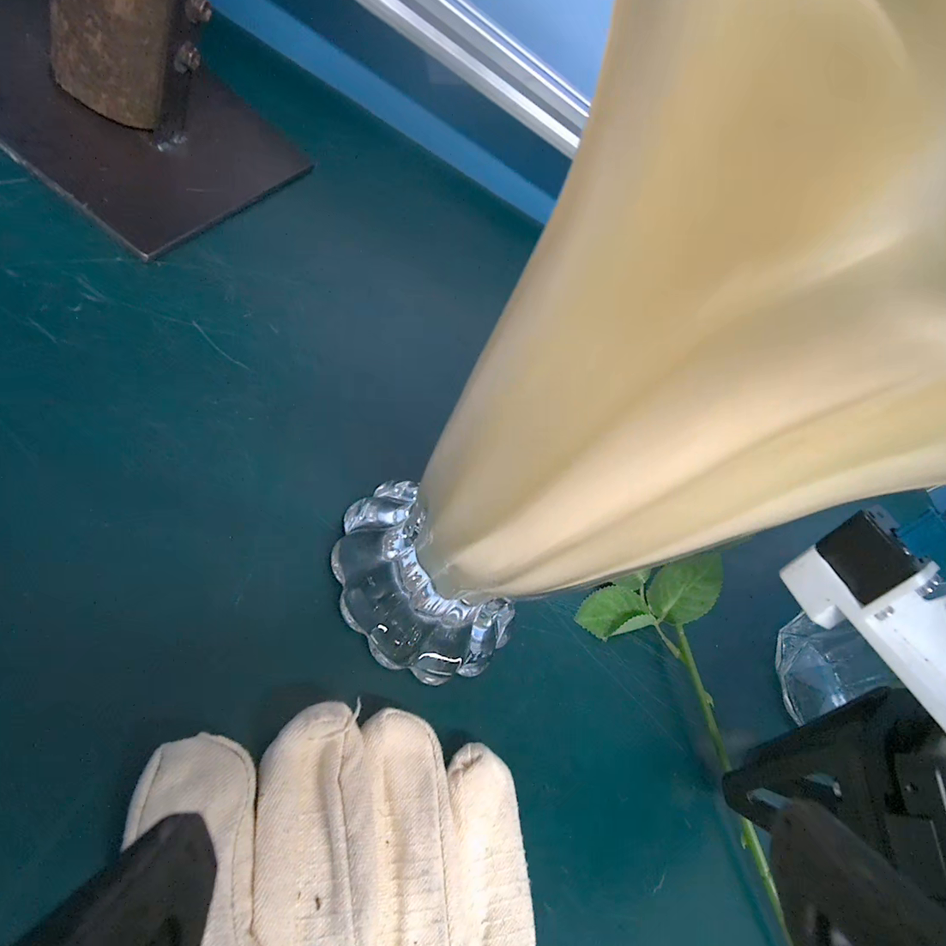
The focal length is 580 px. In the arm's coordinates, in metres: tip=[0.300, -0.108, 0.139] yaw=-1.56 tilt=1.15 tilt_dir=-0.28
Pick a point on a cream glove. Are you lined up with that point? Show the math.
Cream glove: pixel (359, 824)
Going straight down, the gripper lands at: (287, 851)
Gap right in the image ~ 0.022 m
Gap up in the image ~ 0.008 m
Image right, in the arm's axes = (cos(yaw), sin(yaw)) = (cos(-1.56), sin(-1.56)) = (0.011, -1.000)
Image up, in the arm's axes = (-sin(yaw), cos(yaw)) = (1.000, 0.011)
Move = gap right * image right + gap up * image up = 0.022 * (0.011, -1.000) + 0.008 * (1.000, 0.011) = (0.008, -0.022) m
Target = tip + move = (0.300, -0.108) + (0.008, -0.022) = (0.308, -0.130) m
Distance to move = sqrt(0.008**2 + (-0.022)**2) = 0.023 m
Lined up (within 0.02 m)? 0.023 >= 0.02, so no
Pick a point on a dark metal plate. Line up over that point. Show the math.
Dark metal plate: pixel (66, 110)
Going straight down, the gripper lands at: (287, 851)
Gap right in the image ~ -0.151 m
Gap up in the image ~ 0.266 m
Image right, in the arm's axes = (cos(yaw), sin(yaw)) = (cos(-1.56), sin(-1.56)) = (0.011, -1.000)
Image up, in the arm's axes = (-sin(yaw), cos(yaw)) = (1.000, 0.011)
Move = gap right * image right + gap up * image up = -0.151 * (0.011, -1.000) + 0.266 * (1.000, 0.011) = (0.264, 0.154) m
Target = tip + move = (0.300, -0.108) + (0.264, 0.154) = (0.564, 0.046) m
Distance to move = sqrt(0.264**2 + 0.154**2) = 0.306 m
Lined up already (within 0.02 m)? 0.306 >= 0.02, so no
